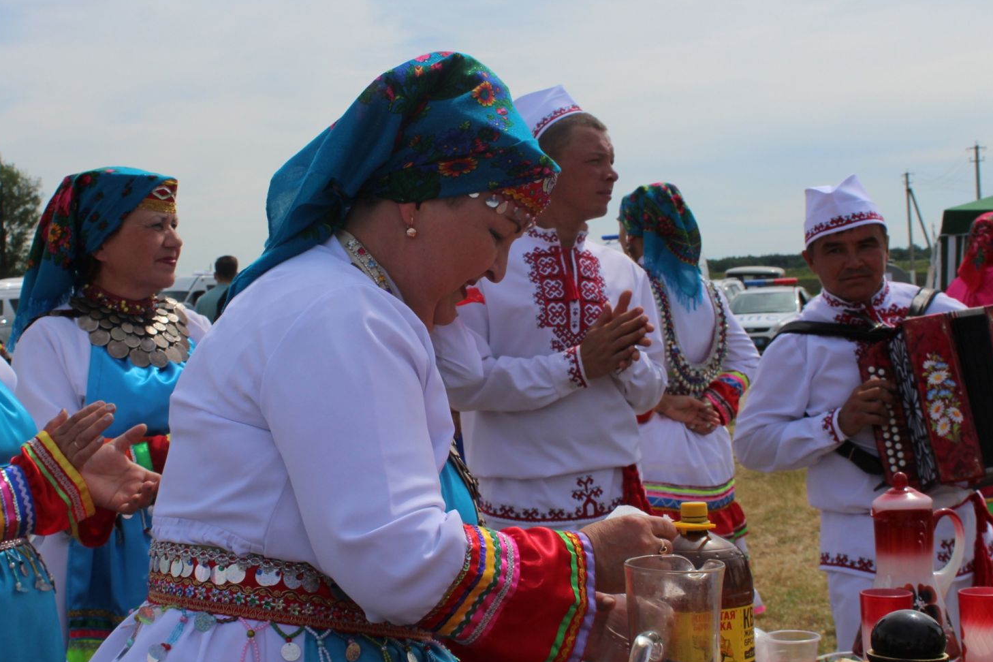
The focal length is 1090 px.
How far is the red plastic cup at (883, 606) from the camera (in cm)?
216.4
